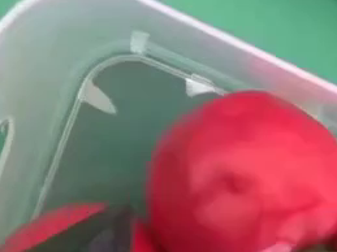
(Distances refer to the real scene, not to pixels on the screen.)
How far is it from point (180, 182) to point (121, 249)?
0.102ft

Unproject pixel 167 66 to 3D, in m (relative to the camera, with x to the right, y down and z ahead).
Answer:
(0.000, -0.024, 0.178)

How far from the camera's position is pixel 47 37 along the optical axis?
116mm

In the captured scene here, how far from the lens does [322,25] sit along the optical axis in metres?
0.178

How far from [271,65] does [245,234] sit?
0.153 ft

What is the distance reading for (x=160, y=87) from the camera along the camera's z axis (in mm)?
178

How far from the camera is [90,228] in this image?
0.090 metres

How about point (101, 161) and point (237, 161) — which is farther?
point (101, 161)

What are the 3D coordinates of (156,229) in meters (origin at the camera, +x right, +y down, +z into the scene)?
(-0.003, 0.032, 0.132)

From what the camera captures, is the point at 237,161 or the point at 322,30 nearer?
the point at 237,161

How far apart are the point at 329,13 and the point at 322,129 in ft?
0.241

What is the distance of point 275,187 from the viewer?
0.115 m

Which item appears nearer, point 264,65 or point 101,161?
point 264,65

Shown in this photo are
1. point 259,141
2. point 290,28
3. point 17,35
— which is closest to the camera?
point 17,35

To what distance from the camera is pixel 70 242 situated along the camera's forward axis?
82mm

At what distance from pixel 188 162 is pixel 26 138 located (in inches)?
3.28

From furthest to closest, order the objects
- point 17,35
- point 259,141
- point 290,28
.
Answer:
point 290,28 → point 259,141 → point 17,35

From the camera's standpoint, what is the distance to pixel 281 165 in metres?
0.117

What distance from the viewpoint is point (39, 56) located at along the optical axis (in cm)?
12.0

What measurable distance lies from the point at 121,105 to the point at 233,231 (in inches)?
3.24

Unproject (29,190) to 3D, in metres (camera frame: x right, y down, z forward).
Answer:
(-0.056, 0.027, 0.183)

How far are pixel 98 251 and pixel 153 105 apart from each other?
100 millimetres

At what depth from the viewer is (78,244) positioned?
0.081 metres
